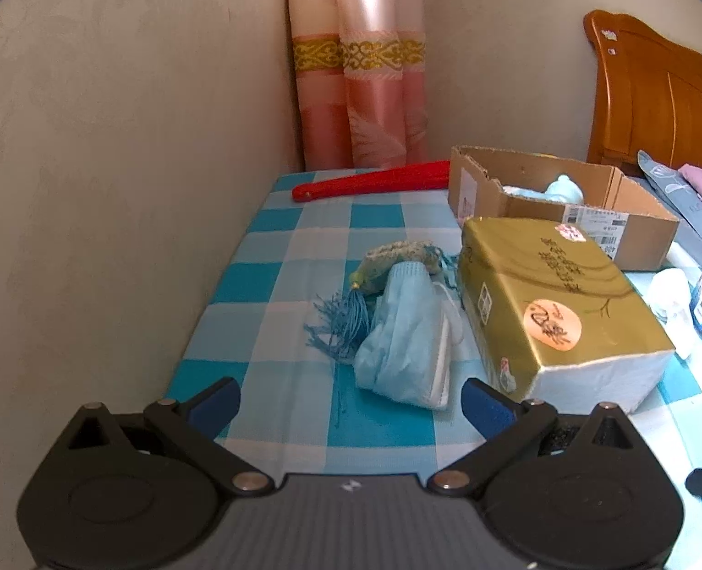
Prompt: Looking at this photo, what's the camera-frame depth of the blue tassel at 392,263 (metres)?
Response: Around 0.22 metres

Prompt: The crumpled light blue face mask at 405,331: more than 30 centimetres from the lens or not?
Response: Nope

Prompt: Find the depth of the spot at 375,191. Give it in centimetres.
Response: Around 40 centimetres

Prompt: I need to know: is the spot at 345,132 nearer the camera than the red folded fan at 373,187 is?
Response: Nope

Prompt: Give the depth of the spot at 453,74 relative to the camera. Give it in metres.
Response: Around 0.91 metres

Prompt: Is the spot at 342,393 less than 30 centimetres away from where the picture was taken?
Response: Yep

